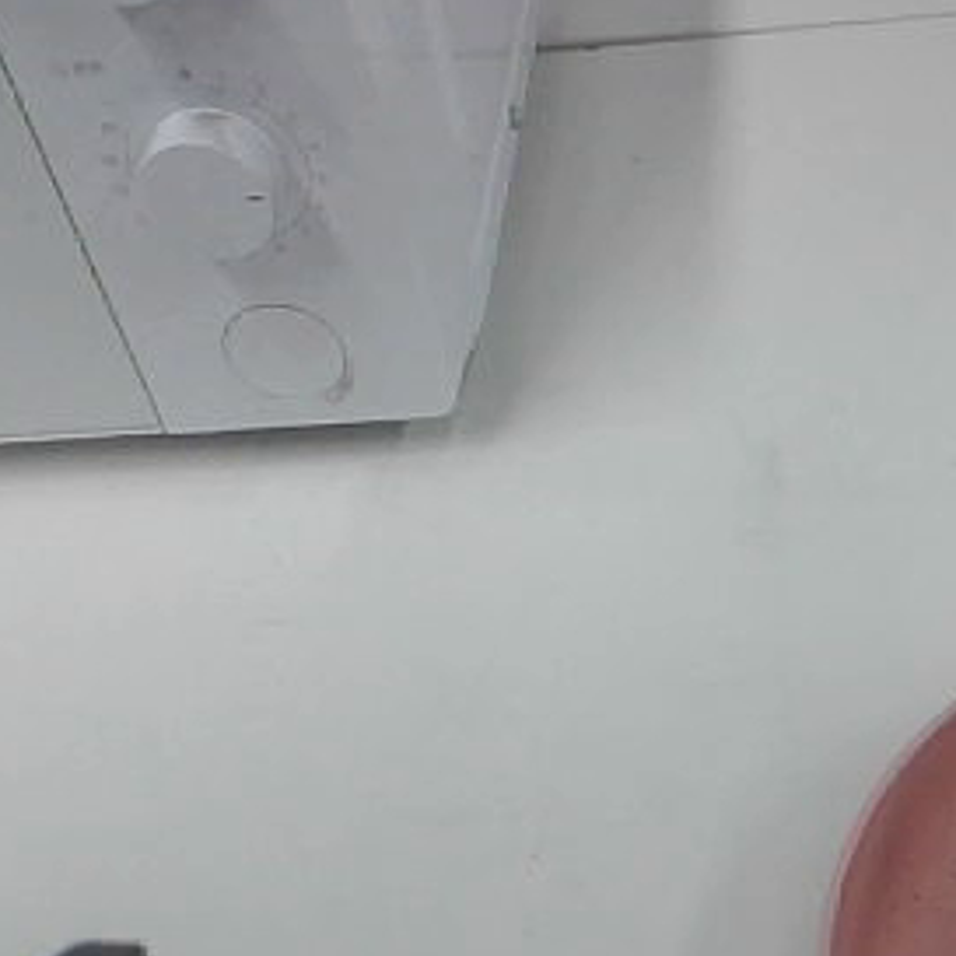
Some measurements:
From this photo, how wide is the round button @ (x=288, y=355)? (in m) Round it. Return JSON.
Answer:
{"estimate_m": 0.04}
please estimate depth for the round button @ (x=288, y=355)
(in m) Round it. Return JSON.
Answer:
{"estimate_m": 0.52}
